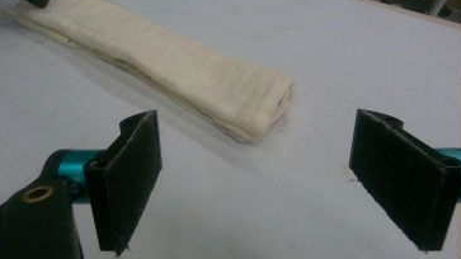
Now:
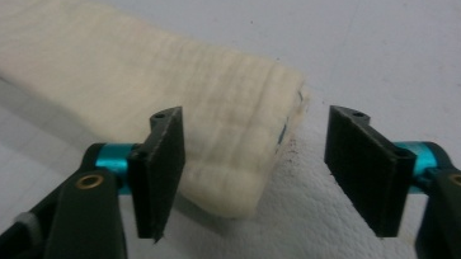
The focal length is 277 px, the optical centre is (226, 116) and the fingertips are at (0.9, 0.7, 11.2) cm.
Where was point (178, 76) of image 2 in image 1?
[224, 74]
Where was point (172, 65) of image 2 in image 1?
[221, 69]
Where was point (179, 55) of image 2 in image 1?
[226, 64]
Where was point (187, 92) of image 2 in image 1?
[229, 82]
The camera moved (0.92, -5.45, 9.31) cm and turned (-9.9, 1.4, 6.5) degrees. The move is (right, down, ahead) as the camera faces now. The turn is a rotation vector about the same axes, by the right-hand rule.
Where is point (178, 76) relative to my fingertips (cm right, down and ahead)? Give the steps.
Match in image 1: (224, 74)
Lens distortion: small
Corrected for the turn = (224, 74) rotated by (9.9, -1.4, -6.5) degrees = (209, 24)
Disparity in y = 24 - 76 = -52 px
Pixels from centre = 24 - 116 = -92 px
Depth = (focal length * move down - pixels from centre * move ahead) / disparity = (277 * (-5.45) - (-92) * 9.31) / (-52) = (-1509.65 - (-856.52)) / (-52) = -653.13 / (-52) = 12.6 cm
Right of the camera = (x - centre x) * depth / focal length = (178 - 226) * 12.6 / 277 = -2.2 cm
Down from the camera = (y - centre y) * depth / focal length = (76 - 116) * 12.6 / 277 = -1.8 cm
From the fingertips = (right, down, depth) - fingertips = (-2.2, -1.8, 12.6) - (0.9, 0.7, 11.2) = (-3.1, -2.5, 1.4) cm
Between the fingers? no
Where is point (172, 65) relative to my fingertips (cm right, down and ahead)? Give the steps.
Match in image 1: (221, 69)
Lens distortion: small
Corrected for the turn = (221, 69) rotated by (9.9, -1.4, -6.5) degrees = (205, 19)
Disparity in y = 19 - 65 = -46 px
Pixels from centre = 19 - 116 = -97 px
Depth = (focal length * move down - pixels from centre * move ahead) / disparity = (277 * (-5.45) - (-97) * 9.31) / (-46) = (-1509.65 - (-903.07)) / (-46) = -606.58 / (-46) = 13.2 cm
Right of the camera = (x - centre x) * depth / focal length = (172 - 226) * 13.2 / 277 = -2.6 cm
Down from the camera = (y - centre y) * depth / focal length = (65 - 116) * 13.2 / 277 = -2.4 cm
From the fingertips = (right, down, depth) - fingertips = (-2.6, -2.4, 13.2) - (0.9, 0.7, 11.2) = (-3.5, -3.1, 2.0) cm
Between the fingers? no
